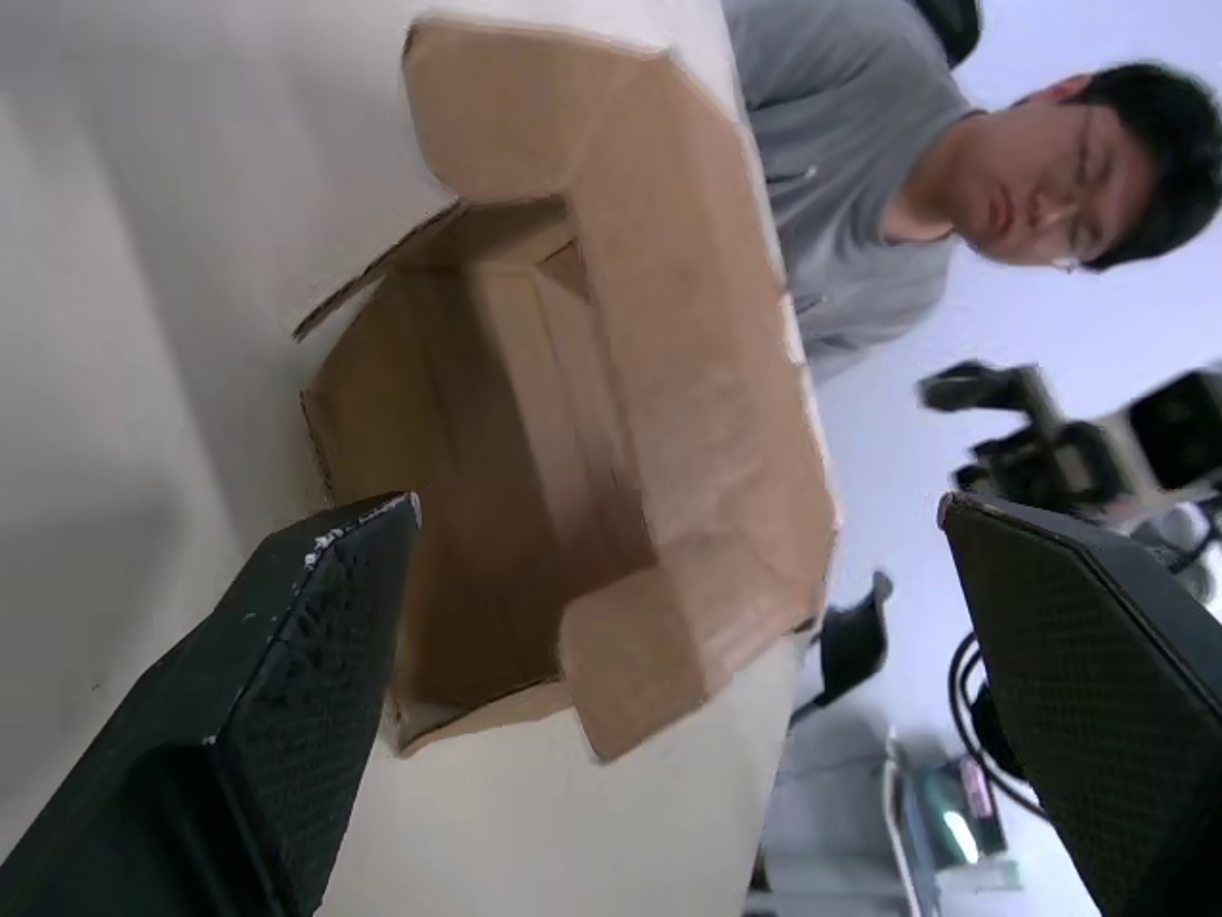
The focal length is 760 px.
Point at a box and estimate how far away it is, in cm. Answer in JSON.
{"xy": [566, 363], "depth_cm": 17.4}
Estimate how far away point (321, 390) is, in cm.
13.9
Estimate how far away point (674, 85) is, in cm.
12.0
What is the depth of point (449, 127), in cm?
10.1
